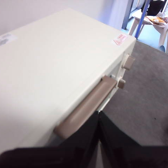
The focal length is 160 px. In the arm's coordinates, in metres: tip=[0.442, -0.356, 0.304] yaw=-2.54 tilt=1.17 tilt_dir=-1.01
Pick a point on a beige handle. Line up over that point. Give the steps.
Beige handle: pixel (86, 108)
Spot straight below the gripper: (92, 160)
Gap right in the image: about -0.010 m
Gap up in the image: about 0.076 m
Image right, in the arm's axes = (cos(yaw), sin(yaw)) = (cos(-2.54), sin(-2.54)) = (-0.824, -0.566)
Image up, in the arm's axes = (-sin(yaw), cos(yaw)) = (0.566, -0.824)
Move = gap right * image right + gap up * image up = -0.010 * (-0.824, -0.566) + 0.076 * (0.566, -0.824) = (0.051, -0.057) m
Target = tip + move = (0.442, -0.356) + (0.051, -0.057) = (0.493, -0.413) m
Distance to move = sqrt(0.051^2 + (-0.057)^2) = 0.076 m
Lined up already (within 0.02 m)? 0.076 >= 0.02, so no
